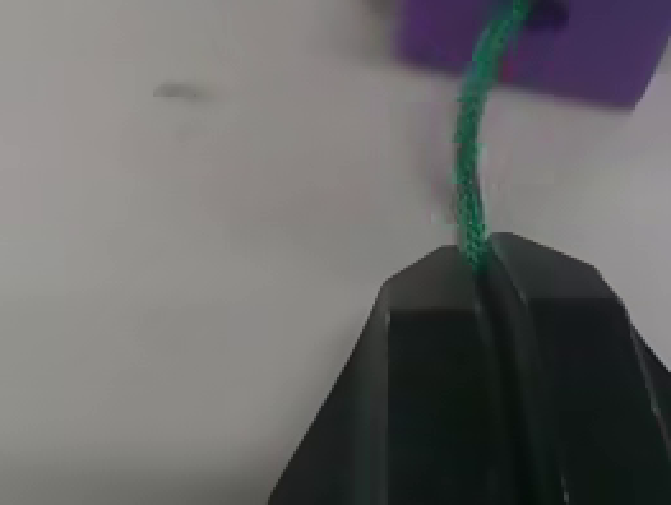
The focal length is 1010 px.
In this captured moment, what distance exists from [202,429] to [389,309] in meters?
0.029

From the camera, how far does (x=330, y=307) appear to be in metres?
0.104

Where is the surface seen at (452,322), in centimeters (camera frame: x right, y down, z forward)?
(0.9, 0.5, 7.6)

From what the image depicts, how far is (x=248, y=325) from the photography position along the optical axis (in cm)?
10.3

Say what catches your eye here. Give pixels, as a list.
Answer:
- thin green lace (478, 126)

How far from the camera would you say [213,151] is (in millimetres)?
112

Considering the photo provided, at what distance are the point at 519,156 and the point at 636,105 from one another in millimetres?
15

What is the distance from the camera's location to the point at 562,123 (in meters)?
0.113

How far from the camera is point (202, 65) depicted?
117 millimetres

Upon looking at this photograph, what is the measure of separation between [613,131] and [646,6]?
18 mm

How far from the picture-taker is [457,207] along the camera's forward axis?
10.8 centimetres

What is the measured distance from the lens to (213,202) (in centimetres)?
11.0

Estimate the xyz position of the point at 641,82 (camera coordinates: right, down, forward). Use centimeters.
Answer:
(3.4, -1.9, 10.8)

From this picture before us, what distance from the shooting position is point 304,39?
0.389 feet
